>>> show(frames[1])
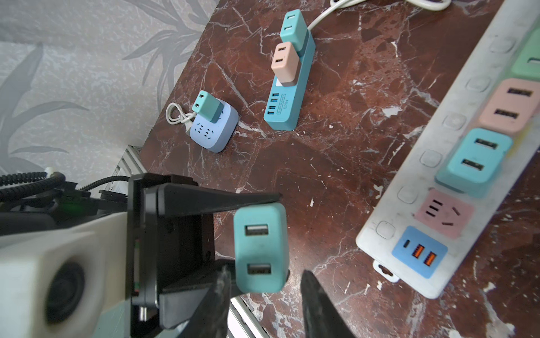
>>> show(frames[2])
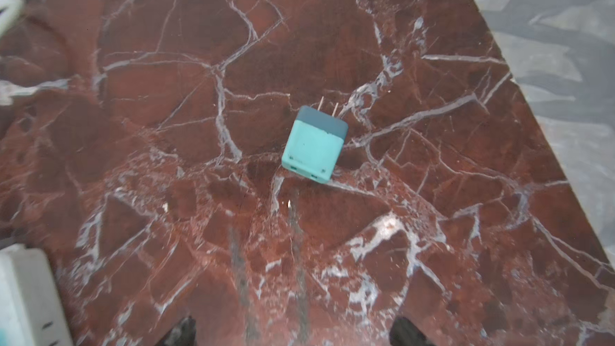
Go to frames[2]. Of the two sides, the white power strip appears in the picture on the left.
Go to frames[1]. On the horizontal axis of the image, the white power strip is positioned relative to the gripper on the right.
